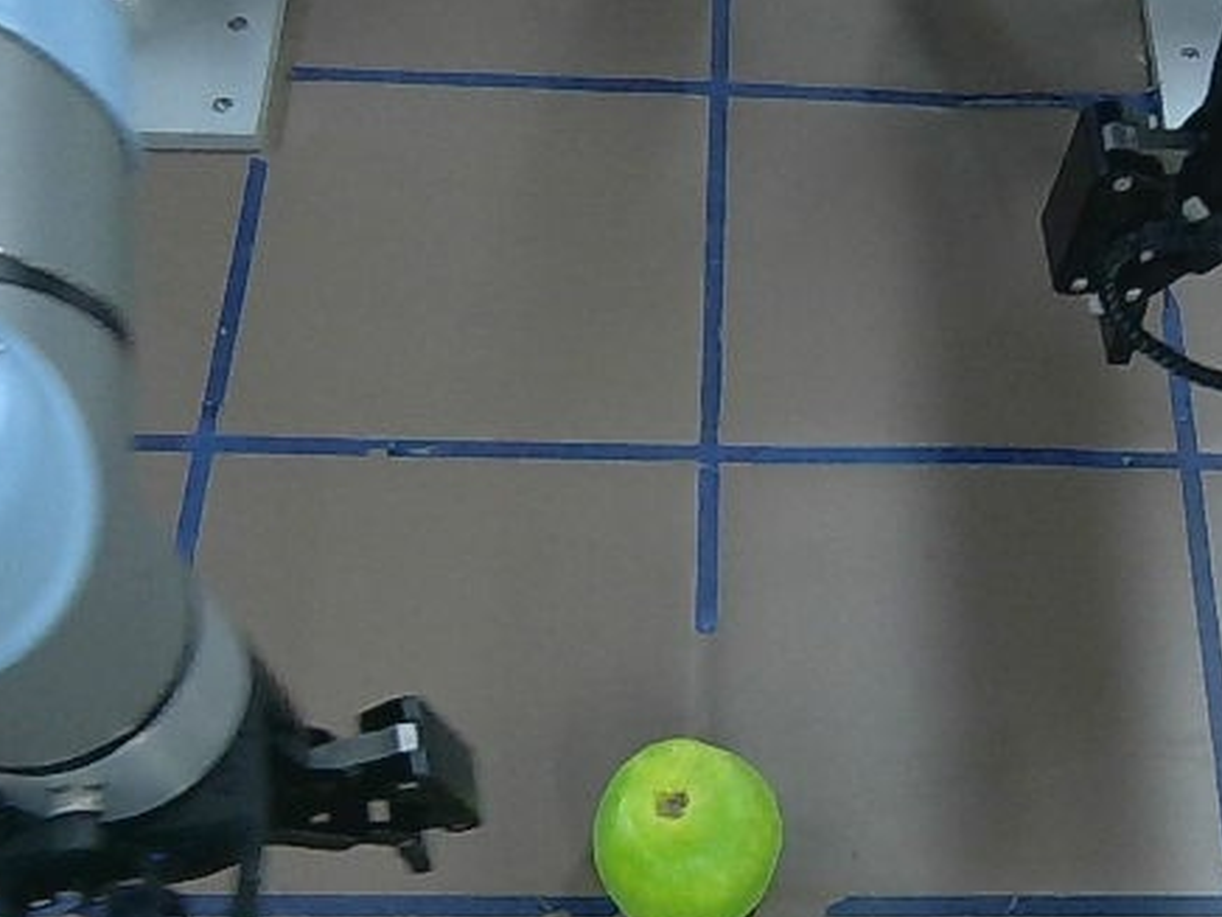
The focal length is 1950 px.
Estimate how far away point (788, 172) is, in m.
1.067
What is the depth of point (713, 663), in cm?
91.1
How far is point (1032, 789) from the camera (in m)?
0.888
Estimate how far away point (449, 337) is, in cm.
99.4
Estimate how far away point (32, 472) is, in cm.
39.4
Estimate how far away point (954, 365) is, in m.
0.999
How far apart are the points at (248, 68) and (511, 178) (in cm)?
16.5
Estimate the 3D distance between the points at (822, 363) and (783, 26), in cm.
24.1
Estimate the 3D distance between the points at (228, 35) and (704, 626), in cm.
46.0
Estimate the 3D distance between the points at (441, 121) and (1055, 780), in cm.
50.5
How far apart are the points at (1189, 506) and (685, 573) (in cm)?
25.3
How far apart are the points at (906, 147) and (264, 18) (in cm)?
36.5
